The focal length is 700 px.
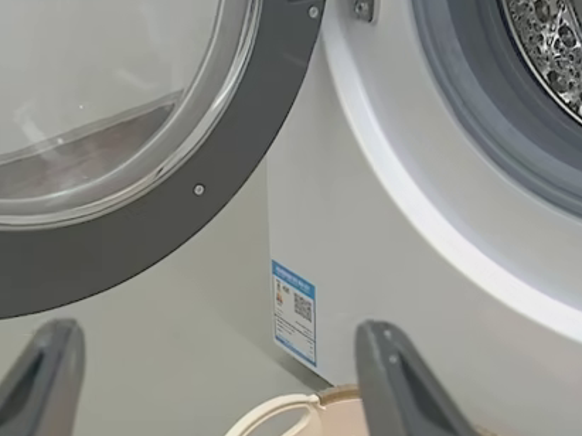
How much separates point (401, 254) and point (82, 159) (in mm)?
285

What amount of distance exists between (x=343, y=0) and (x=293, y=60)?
0.067 metres

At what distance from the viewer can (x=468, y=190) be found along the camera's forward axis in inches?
20.40

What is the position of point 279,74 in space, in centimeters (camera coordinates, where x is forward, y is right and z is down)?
(49.6, -1.0, -9.8)

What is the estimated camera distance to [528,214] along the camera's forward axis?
19.27 inches

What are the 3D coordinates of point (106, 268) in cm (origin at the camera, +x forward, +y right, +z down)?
(47.3, -12.8, 3.5)

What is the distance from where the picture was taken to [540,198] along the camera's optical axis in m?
0.480

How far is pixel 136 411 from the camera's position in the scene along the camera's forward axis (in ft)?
2.298

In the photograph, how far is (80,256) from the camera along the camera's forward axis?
458mm

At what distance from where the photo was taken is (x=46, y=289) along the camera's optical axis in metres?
0.453

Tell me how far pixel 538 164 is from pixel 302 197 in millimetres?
215

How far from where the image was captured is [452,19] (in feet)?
1.590

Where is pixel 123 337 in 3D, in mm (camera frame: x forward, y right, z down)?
(805, -198, 142)

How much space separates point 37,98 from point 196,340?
50.3 cm

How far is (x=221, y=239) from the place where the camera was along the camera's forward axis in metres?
0.989

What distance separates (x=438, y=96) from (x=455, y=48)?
0.118 feet

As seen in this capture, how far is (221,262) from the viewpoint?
3.087ft
